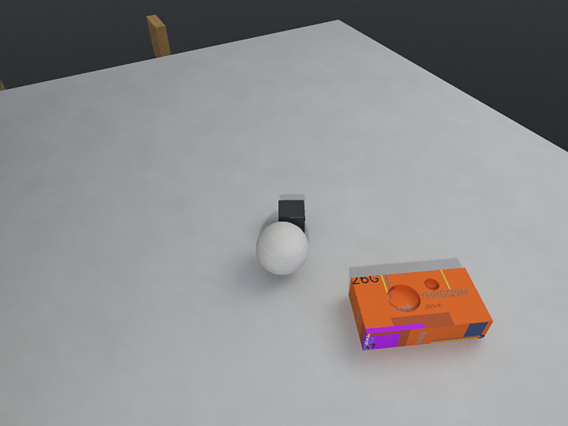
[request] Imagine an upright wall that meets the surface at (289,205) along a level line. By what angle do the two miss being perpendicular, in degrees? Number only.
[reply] 0
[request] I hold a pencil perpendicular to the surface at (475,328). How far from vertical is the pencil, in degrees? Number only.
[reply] 90
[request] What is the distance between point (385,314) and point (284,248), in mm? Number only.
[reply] 115
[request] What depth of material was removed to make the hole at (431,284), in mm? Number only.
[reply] 6
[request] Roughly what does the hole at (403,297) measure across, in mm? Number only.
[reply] 32
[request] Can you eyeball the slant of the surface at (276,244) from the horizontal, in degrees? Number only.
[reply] 35
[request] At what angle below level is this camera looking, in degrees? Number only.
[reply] 43
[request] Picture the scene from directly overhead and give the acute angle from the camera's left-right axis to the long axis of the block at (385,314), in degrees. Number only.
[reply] 6
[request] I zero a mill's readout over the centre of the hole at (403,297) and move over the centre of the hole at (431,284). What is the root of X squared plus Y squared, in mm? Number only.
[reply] 35
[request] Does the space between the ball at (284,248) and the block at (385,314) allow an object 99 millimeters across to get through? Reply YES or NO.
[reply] NO.
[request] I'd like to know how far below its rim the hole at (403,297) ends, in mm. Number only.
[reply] 7
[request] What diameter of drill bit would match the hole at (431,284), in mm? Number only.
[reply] 14
